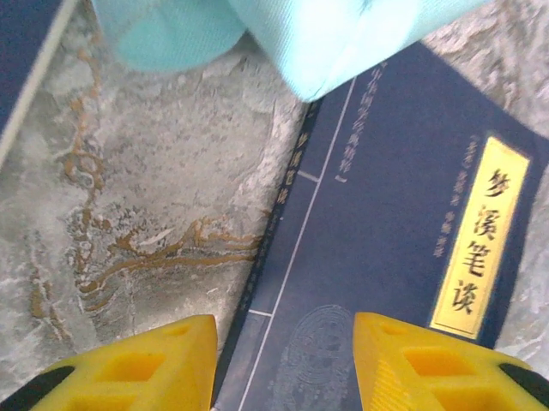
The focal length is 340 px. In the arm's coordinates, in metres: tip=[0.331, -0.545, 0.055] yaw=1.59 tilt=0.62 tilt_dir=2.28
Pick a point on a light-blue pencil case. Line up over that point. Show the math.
Light-blue pencil case: pixel (283, 34)
Going straight down, the gripper lands at: (255, 310)
Gap right in the picture: about -0.003 m
Gap up in the picture: about 0.077 m
Picture right, in the arm's axes = (cos(yaw), sin(yaw)) = (cos(1.59), sin(1.59)) = (-0.019, 1.000)
Picture up, in the arm's axes = (-sin(yaw), cos(yaw)) = (-1.000, -0.019)
Move = gap right * picture right + gap up * picture up = -0.003 * (-0.019, 1.000) + 0.077 * (-1.000, -0.019) = (-0.077, -0.004) m
New position = tip + move = (0.331, -0.545) + (-0.077, -0.004) = (0.254, -0.549) m
Length of the move = sqrt((-0.077)^2 + (-0.004)^2) = 0.077 m
Lined up before moving (within 0.02 m)? 0.077 >= 0.02, so no
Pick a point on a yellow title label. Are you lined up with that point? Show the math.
Yellow title label: pixel (480, 240)
Going straight down, the gripper lands at: (255, 310)
Gap right in the picture: about 0.112 m
Gap up in the picture: about 0.014 m
Picture right, in the arm's axes = (cos(yaw), sin(yaw)) = (cos(1.59), sin(1.59)) = (-0.019, 1.000)
Picture up, in the arm's axes = (-sin(yaw), cos(yaw)) = (-1.000, -0.019)
Move = gap right * picture right + gap up * picture up = 0.112 * (-0.019, 1.000) + 0.014 * (-1.000, -0.019) = (-0.016, 0.112) m
New position = tip + move = (0.331, -0.545) + (-0.016, 0.112) = (0.315, -0.433) m
Length of the move = sqrt((-0.016)^2 + 0.112^2) = 0.113 m
Lined up (within 0.02 m)? 0.113 >= 0.02, so no
